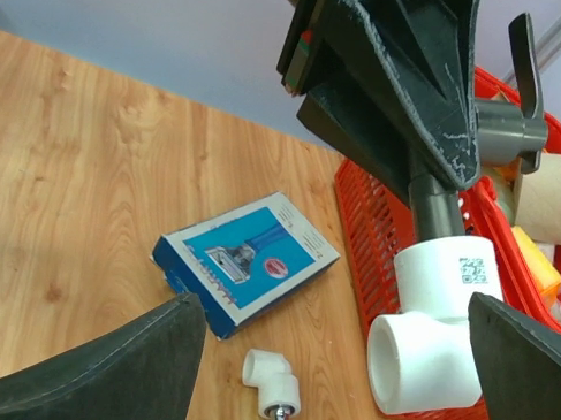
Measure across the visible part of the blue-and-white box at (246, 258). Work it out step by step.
Actual size ≈ 11.4 cm
Edges: (217, 216), (277, 302)
Size in pixels = √((277 - 217)² + (302 - 216)²) = 105 px
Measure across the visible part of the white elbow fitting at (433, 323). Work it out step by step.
Actual size ≈ 6.1 cm
Edges: (415, 411), (452, 237)
Size in pixels = √((452 - 415)² + (411 - 237)²) = 178 px
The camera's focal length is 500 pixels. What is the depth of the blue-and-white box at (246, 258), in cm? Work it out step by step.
Distance = focal length × actual size / size in pixels = 500 × 11.4 / 105 = 54.3 cm
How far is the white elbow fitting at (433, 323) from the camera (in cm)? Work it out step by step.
Distance = focal length × actual size / size in pixels = 500 × 6.1 / 178 = 17.1 cm
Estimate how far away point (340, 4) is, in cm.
17.4
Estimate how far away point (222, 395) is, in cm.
44.3
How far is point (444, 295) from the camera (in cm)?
17.0
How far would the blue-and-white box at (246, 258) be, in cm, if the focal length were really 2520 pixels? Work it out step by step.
Distance = focal length × actual size / size in pixels = 2520 × 11.4 / 105 = 273.6 cm
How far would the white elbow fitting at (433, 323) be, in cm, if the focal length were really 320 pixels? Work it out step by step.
Distance = focal length × actual size / size in pixels = 320 × 6.1 / 178 = 11.0 cm
